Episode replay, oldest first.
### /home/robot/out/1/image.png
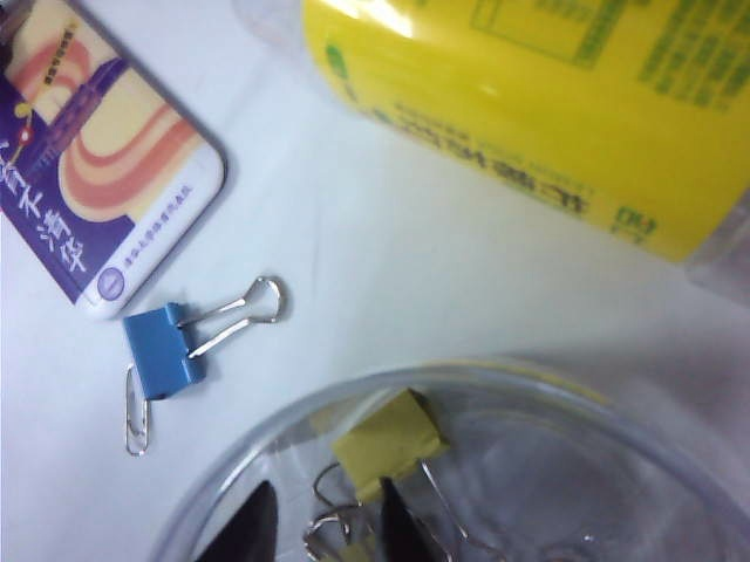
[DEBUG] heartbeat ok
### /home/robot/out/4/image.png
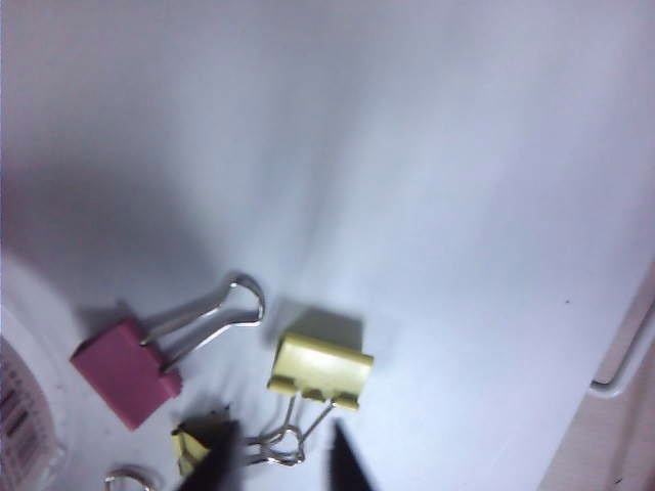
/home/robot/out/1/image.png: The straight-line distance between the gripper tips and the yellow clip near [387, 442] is 34 mm.
